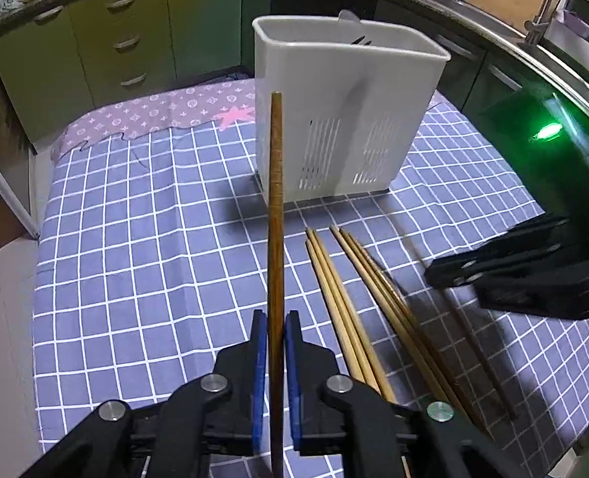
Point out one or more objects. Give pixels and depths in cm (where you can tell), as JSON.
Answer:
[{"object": "dark brown chopstick", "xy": [276, 191]}, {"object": "blue checked cloth", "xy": [151, 239], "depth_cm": 26.7}, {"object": "purple patterned cloth", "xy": [172, 107], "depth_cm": 37.9}, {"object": "sink", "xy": [555, 63]}, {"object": "white slotted utensil holder", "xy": [346, 107], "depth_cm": 22.2}]

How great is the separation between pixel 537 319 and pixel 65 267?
466mm

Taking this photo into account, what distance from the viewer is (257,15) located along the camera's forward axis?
134.1cm

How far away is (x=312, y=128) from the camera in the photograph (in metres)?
0.232

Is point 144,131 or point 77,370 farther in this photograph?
point 144,131

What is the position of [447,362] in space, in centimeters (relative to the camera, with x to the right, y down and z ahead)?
(12.7, 10.0, 23.1)

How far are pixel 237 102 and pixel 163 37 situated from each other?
1.361m

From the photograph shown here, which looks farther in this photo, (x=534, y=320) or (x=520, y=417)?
(x=534, y=320)

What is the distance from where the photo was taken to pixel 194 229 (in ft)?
0.910

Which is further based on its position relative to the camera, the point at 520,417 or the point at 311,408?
the point at 520,417

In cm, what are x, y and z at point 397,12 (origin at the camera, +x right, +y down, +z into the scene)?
(33.0, -69.6, 78.2)

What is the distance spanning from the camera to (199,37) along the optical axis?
1.422 metres

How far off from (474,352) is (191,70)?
1837mm

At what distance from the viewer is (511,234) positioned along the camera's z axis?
20.2 centimetres

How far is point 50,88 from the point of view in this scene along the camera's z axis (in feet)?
3.608

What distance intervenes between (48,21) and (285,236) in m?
1.515

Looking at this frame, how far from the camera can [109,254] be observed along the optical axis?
0.832 feet

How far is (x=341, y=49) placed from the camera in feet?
0.582
